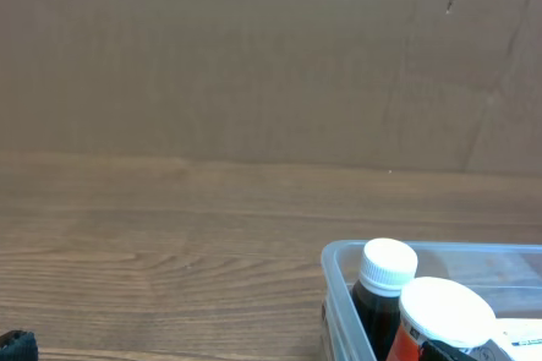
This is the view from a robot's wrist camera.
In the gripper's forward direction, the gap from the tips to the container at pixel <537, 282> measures 16 centimeters.
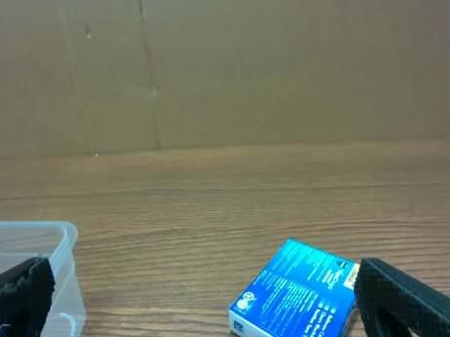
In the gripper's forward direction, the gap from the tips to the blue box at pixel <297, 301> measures 12 centimeters.
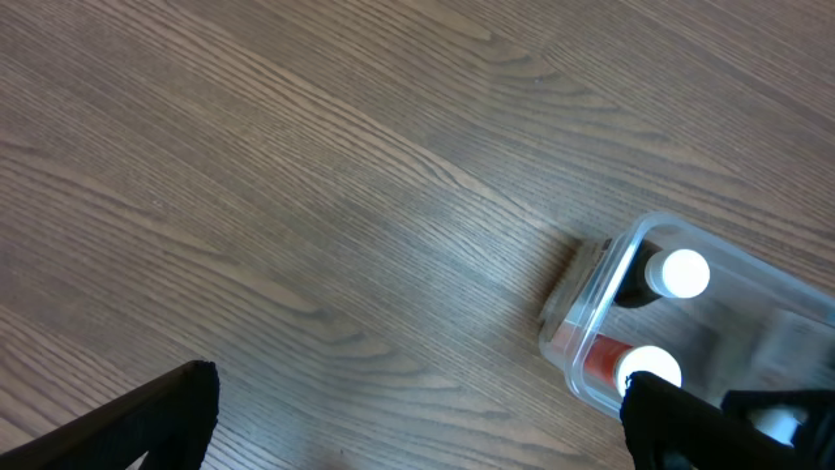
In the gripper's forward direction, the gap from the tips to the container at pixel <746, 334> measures 22 centimeters.
